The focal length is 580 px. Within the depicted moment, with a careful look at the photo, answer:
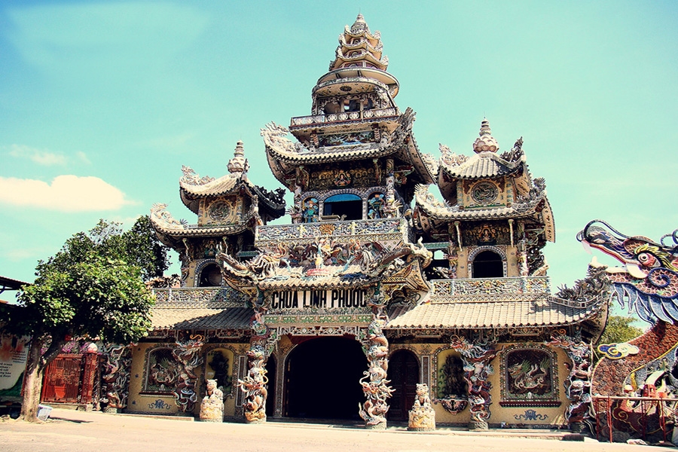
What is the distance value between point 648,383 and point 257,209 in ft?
45.1

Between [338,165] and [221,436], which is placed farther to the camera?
[338,165]

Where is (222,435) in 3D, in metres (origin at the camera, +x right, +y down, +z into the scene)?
(-2.42, 4.35, 12.09)

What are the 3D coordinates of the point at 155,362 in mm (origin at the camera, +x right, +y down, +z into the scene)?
(-6145, 4580, 19484)

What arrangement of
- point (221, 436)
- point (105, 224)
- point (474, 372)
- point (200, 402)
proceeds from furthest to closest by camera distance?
1. point (105, 224)
2. point (200, 402)
3. point (474, 372)
4. point (221, 436)

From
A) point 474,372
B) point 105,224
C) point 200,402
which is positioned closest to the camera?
point 474,372

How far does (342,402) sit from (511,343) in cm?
635

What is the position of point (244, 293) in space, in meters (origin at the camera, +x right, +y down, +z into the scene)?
(-2.94, 2.09, 18.06)

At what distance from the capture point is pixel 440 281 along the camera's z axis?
1783 centimetres

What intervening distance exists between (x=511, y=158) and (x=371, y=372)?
9145mm

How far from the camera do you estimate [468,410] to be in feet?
53.6

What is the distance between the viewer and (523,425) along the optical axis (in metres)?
15.6

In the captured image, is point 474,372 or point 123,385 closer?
point 474,372

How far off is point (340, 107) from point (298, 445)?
52.4 feet

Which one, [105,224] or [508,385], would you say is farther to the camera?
[105,224]

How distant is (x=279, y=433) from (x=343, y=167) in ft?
36.9

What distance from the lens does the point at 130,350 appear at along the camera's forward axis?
1945 cm

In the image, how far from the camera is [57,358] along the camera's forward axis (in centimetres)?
1994

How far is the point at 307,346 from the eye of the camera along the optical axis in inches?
763

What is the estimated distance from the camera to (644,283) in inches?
578

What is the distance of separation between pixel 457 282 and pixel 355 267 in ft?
10.9

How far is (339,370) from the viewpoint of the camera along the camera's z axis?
64.9 ft

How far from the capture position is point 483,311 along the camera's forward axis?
54.3 ft
